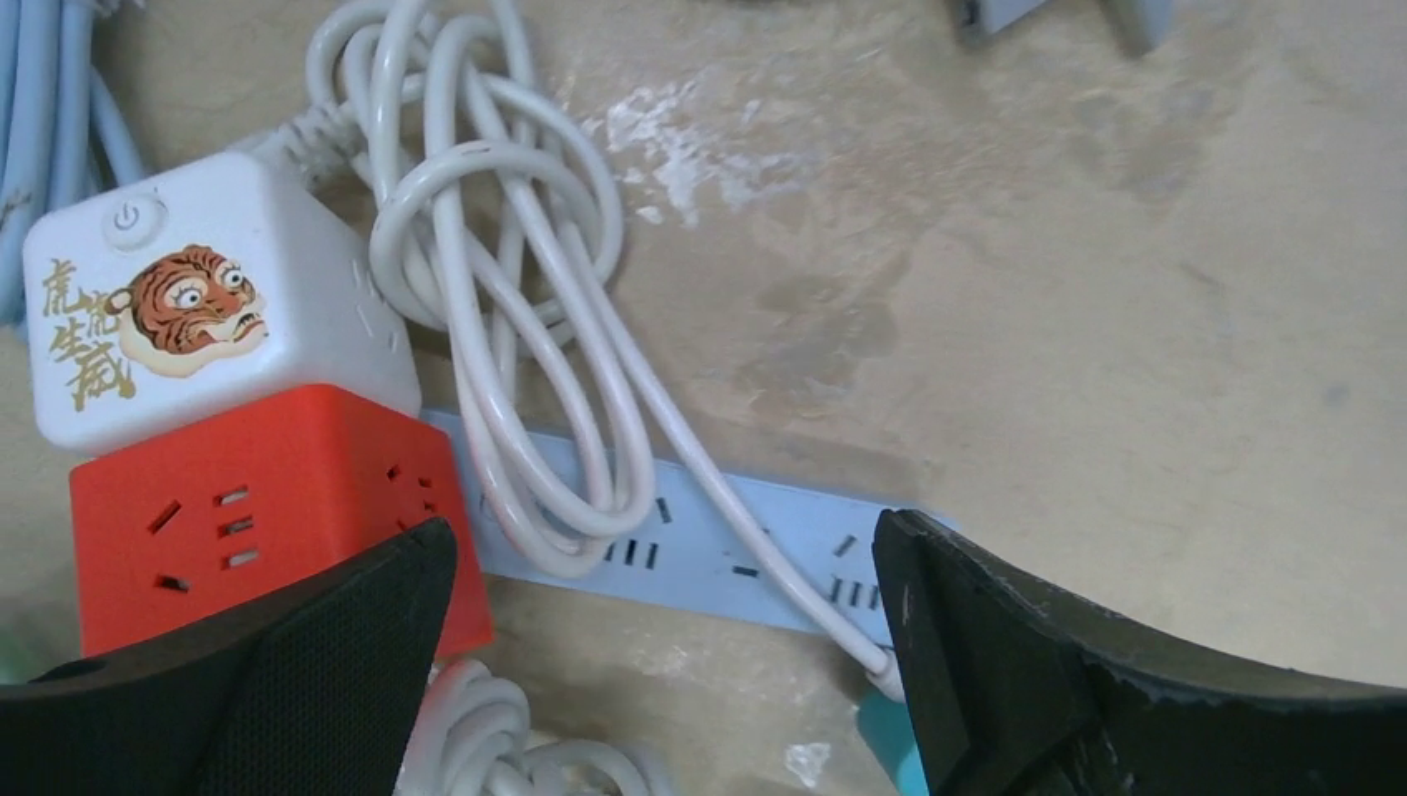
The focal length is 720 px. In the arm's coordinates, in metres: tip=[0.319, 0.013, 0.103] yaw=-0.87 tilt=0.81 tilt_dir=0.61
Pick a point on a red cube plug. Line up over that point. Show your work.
Red cube plug: at (221, 509)
Spot straight below the gripper: (665, 478)
Error right in the image ~ -0.087 m
Error up in the image ~ 0.004 m
Image right, in the arm's axes = (cos(yaw), sin(yaw)) = (cos(-0.87), sin(-0.87)) = (0.645, -0.764)
Image up, in the arm's axes = (-sin(yaw), cos(yaw)) = (0.764, 0.645)
Move = error right * image right + error up * image up = -0.087 * (0.645, -0.764) + 0.004 * (0.764, 0.645) = (-0.053, 0.069) m
Goal = tip + move = (0.319, 0.013) + (-0.053, 0.069) = (0.266, 0.082) m
Length of the move = sqrt((-0.053)**2 + 0.069**2) = 0.087 m
Lined up before moving (within 0.02 m)? 0.087 >= 0.02, so no
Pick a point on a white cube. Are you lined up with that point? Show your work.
White cube: at (208, 305)
Spot straight below the gripper: (665, 478)
Error right in the image ~ -0.093 m
Error up in the image ~ 0.043 m
Image right, in the arm's axes = (cos(yaw), sin(yaw)) = (cos(-0.87), sin(-0.87)) = (0.645, -0.764)
Image up, in the arm's axes = (-sin(yaw), cos(yaw)) = (0.764, 0.645)
Move = error right * image right + error up * image up = -0.093 * (0.645, -0.764) + 0.043 * (0.764, 0.645) = (-0.027, 0.099) m
Goal = tip + move = (0.319, 0.013) + (-0.027, 0.099) = (0.292, 0.112) m
Length of the move = sqrt((-0.027)**2 + 0.099**2) = 0.103 m
Lined up (within 0.02 m)? 0.103 >= 0.02, so no
